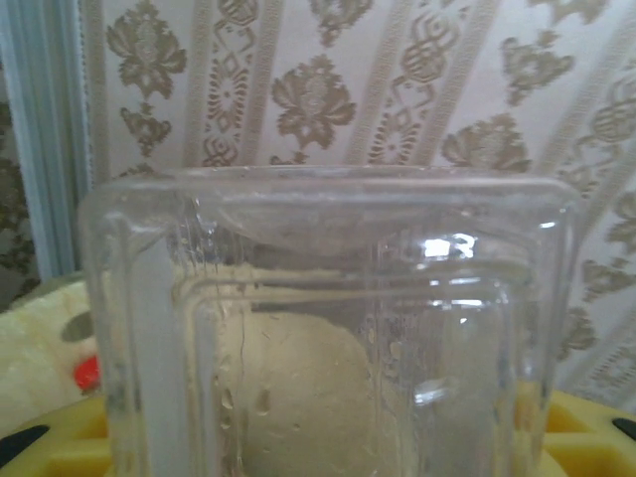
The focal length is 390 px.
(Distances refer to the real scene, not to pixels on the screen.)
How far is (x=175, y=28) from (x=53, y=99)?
0.408 feet

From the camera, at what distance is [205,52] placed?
0.988 ft

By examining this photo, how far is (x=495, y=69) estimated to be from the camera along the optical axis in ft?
0.879

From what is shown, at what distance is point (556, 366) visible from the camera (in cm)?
38.5

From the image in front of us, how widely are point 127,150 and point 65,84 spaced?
0.069 m

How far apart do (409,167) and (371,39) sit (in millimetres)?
98

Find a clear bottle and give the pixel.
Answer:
(328,318)

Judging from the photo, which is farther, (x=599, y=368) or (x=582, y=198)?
(x=599, y=368)

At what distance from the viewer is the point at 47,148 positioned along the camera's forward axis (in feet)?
1.112

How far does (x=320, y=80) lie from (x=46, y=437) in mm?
283

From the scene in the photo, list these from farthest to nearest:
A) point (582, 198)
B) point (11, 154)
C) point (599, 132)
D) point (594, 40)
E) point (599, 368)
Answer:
point (599, 368) > point (11, 154) > point (582, 198) > point (599, 132) > point (594, 40)

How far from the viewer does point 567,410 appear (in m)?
0.066

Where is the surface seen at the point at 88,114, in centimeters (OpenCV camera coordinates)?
(-21.1, -11.3, 34.7)

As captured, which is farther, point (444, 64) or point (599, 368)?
point (599, 368)

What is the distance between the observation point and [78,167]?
36.5 centimetres

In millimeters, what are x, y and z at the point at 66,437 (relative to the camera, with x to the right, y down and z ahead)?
(-40, 31, 60)

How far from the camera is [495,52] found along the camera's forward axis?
0.863ft

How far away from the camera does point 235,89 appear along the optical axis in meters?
0.312
